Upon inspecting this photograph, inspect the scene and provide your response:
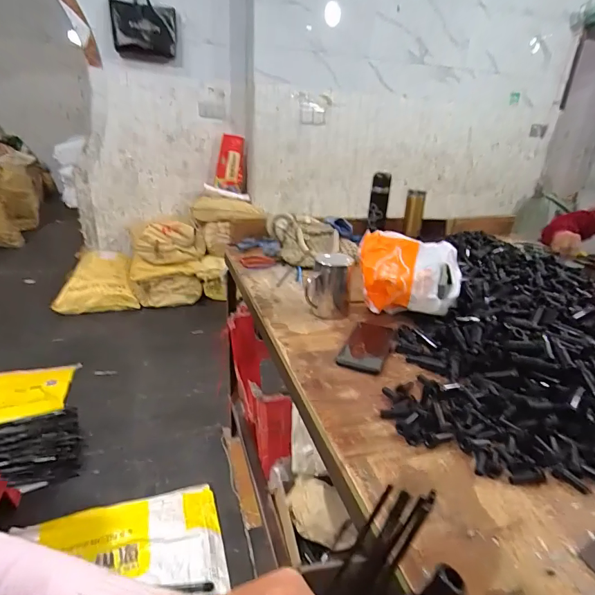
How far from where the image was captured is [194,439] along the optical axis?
145.5 centimetres

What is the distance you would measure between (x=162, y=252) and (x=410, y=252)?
1761 mm

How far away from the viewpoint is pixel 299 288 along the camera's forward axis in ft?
3.040

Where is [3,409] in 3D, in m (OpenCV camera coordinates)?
(-1.125, 0.427, 1.478)

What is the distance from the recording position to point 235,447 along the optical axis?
1428 mm

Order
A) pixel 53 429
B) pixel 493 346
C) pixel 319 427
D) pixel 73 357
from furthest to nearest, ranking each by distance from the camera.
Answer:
pixel 73 357 > pixel 53 429 > pixel 493 346 > pixel 319 427

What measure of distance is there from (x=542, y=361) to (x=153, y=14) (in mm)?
2527

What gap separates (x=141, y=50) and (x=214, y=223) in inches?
40.36

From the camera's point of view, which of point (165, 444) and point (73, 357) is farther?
point (73, 357)

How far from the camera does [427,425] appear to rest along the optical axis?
0.499 meters

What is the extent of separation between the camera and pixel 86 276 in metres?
2.248

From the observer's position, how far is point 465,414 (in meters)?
0.514

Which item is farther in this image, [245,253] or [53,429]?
[53,429]

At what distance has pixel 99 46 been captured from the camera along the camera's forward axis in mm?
2095

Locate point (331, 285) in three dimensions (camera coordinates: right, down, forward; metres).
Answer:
(0.072, -0.025, 0.813)

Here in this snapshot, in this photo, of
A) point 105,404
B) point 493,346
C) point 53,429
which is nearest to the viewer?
point 493,346

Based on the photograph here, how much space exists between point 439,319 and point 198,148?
2.311 m

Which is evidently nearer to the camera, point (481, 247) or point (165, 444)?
point (481, 247)

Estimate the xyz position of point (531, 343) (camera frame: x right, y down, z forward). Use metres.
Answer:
(0.363, 0.071, 0.600)

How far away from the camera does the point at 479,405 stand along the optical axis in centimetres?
53.1

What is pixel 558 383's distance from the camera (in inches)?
21.92

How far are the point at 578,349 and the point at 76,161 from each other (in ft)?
9.167

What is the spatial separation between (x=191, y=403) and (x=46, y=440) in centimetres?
49.5
